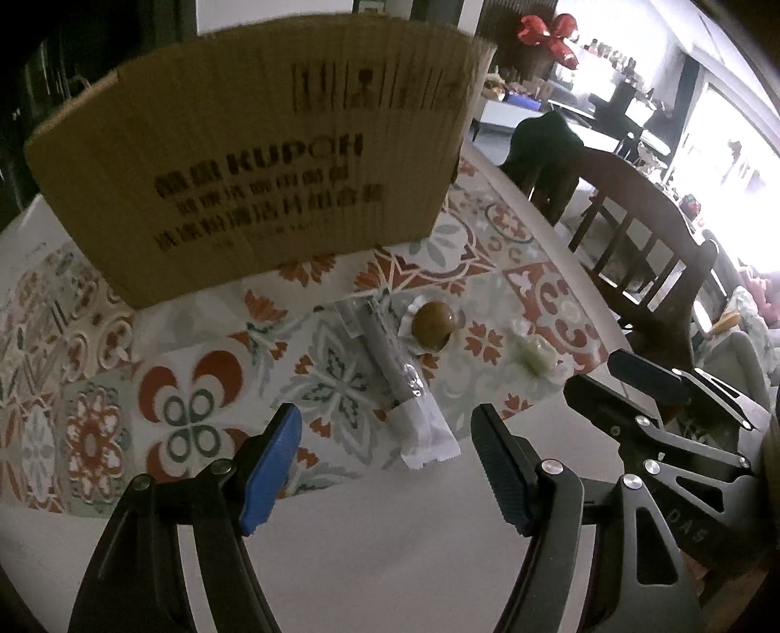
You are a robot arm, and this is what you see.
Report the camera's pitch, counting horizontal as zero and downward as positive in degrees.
approximately 59°
